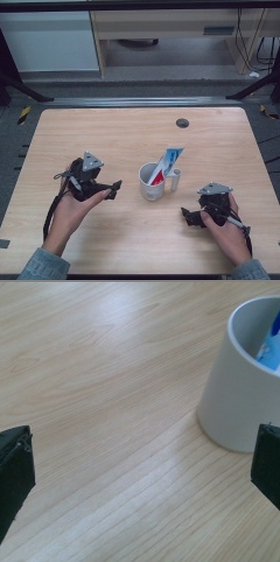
**Question:** Between pixel column 238, row 325 and pixel column 210, row 353, which is further from where the shot was taken?
**Answer:** pixel column 210, row 353

**Question:** Which one is farther, camera-wise: pixel column 168, row 473 or the mug @ column 246, row 399?
**Answer:** pixel column 168, row 473

**Question:** what is distance between the mug @ column 246, row 399 and pixel column 56, row 441
**Answer:** ~15.5 cm

**Question:** Need the farther of pixel column 220, row 400 and pixel column 193, row 367 from the camera.
**Answer:** pixel column 193, row 367

